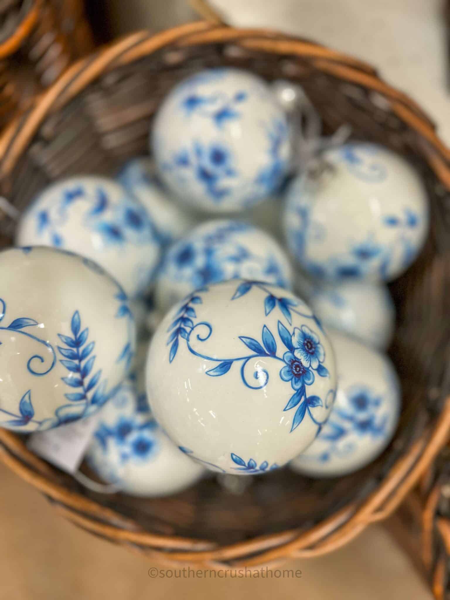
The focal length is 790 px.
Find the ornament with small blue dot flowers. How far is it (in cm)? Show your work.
Position in the image: (354, 412)
Opposite edges: (333, 476), (375, 350)
Apparent size = √((375 − 333)² + (476 − 350)²) = 133 px
Real size ≈ 7.3 cm
Distance = focal length × real size / apparent size = 790 × 7.3 / 133 = 43.4 cm
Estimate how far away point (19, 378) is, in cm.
34.4
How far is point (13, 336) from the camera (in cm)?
34.2
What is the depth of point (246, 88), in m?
0.46
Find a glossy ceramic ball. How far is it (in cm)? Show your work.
Position in the image: (242, 377)
Opposite edges: (220, 285), (263, 472)
Apparent size = √((263 − 220)² + (472 − 285)²) = 192 px
Real size ≈ 8.4 cm
Distance = focal length × real size / apparent size = 790 × 8.4 / 192 = 34.6 cm
